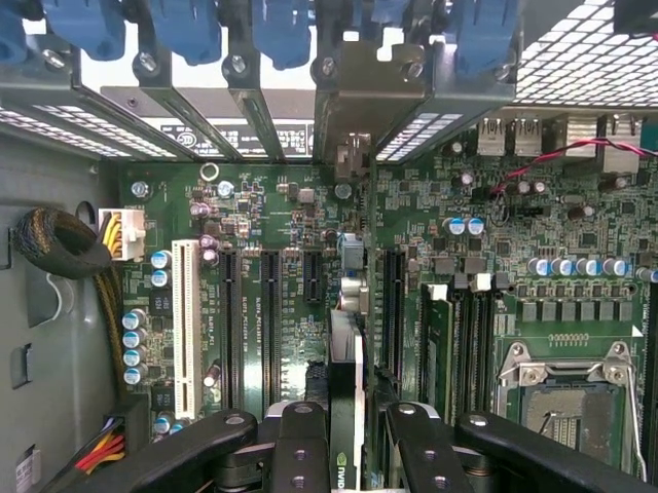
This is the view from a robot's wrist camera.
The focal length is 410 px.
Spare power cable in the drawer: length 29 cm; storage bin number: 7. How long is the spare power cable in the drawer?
29 cm
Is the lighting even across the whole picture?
No, the openings along the top are very bright and washed out, while the inside of the case is dimmer.
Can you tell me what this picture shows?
It shows the inside of an open computer case with green circuit boards, slots and a processor socket, with a black gripper holding a card at the bottom.
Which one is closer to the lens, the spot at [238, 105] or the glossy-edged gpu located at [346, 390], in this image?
The spot at [238, 105]
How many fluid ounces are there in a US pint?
There are 16 US fluid ounces in a US pint.
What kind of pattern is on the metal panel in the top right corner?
It has a grid of many small openings that let bright light through.
